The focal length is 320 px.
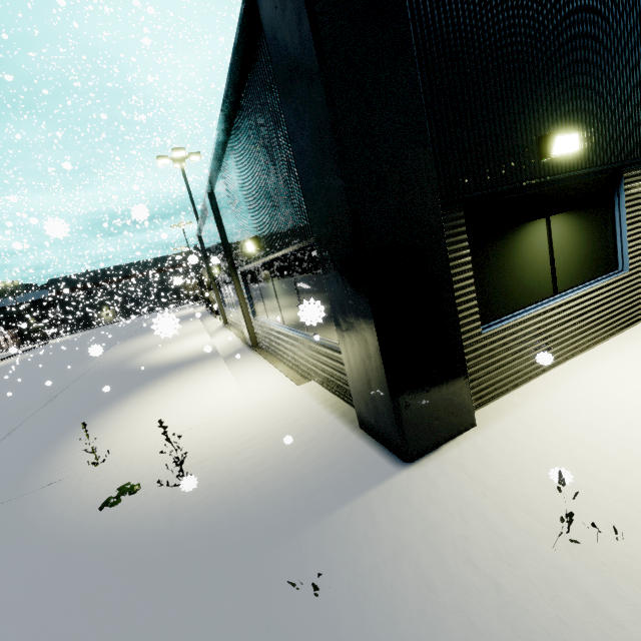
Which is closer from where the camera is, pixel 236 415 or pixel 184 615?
pixel 184 615

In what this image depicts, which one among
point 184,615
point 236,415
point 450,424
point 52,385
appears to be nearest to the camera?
point 184,615

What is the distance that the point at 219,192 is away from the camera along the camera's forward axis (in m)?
8.93

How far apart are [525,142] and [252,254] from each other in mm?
5501

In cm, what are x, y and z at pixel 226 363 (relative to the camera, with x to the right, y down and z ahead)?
(-280, 127, 959)

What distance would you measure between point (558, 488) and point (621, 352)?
341cm

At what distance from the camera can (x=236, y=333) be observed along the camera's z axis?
563 inches

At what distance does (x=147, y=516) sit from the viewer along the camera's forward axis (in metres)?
3.37

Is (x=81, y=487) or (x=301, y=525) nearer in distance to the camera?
(x=301, y=525)

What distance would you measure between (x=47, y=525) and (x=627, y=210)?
8.58 metres

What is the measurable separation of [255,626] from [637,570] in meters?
2.31

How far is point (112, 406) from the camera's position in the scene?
25.0ft

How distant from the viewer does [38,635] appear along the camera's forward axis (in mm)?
2357

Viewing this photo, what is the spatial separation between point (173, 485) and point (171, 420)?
7.92ft

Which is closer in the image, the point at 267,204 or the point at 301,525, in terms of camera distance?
the point at 301,525

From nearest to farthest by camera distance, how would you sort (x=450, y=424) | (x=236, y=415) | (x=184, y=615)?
1. (x=184, y=615)
2. (x=450, y=424)
3. (x=236, y=415)

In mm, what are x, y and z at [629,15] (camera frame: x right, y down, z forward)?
(4165, -4111, 4320)

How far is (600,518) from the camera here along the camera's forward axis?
220cm

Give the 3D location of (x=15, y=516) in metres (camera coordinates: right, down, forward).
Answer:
(-3.79, 2.43, 3.98)

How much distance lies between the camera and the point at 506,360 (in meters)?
3.92

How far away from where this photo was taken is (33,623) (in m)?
2.46

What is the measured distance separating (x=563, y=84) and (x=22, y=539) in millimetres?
8172

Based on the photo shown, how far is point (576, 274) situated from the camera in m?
4.53
